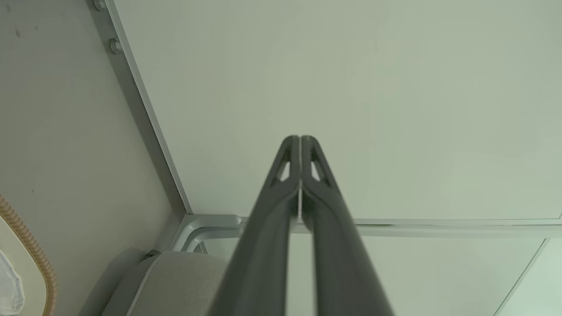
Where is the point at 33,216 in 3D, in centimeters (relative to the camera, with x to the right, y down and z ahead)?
(-43.9, 10.3, 51.6)

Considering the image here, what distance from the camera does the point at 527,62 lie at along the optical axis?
0.523 metres

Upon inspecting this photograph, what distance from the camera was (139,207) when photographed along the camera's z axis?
32.18 inches

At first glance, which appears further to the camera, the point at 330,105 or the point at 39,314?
the point at 330,105

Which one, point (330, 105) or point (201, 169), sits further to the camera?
point (201, 169)

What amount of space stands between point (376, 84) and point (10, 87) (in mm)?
678

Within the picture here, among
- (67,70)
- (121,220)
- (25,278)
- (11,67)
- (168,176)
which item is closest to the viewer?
(25,278)

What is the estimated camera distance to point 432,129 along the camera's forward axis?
0.652 m

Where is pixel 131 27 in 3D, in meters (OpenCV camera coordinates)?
(-0.326, -0.285, 0.597)

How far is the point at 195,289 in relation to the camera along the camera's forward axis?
26.07 inches

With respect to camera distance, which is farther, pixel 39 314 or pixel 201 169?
pixel 201 169

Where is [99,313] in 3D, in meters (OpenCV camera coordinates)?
(-0.414, 0.355, 0.684)

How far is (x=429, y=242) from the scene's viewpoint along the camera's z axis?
91.0cm

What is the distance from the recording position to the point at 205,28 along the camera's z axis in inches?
22.87

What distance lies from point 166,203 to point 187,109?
0.391 meters

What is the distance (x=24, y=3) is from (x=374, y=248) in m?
1.062

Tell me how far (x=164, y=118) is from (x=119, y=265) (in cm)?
38.7

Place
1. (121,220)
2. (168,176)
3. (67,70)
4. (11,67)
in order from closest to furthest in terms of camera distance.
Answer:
(11,67) → (67,70) → (121,220) → (168,176)

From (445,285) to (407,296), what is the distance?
0.147 m

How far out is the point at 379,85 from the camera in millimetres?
606

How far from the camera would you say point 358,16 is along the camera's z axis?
1.725 ft

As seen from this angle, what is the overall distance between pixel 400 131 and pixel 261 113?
34.0 cm

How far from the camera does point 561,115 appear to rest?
57.8 centimetres
